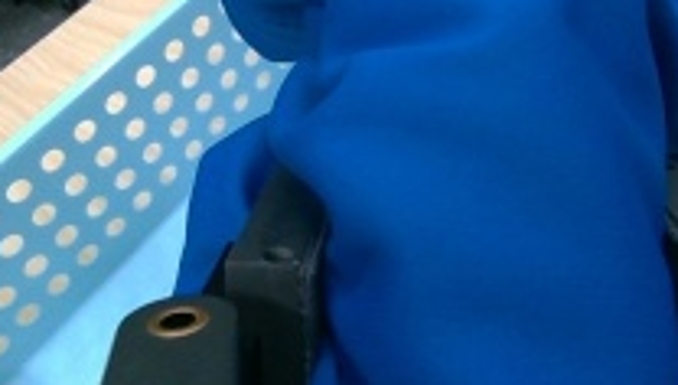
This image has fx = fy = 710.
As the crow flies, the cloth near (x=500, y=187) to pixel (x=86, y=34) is 37.2 centimetres.
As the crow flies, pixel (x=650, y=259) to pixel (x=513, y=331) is 1.6 centimetres.
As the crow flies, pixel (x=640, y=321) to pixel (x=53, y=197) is 24.1 centimetres.
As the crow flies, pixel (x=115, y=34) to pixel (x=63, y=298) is 16.1 centimetres.
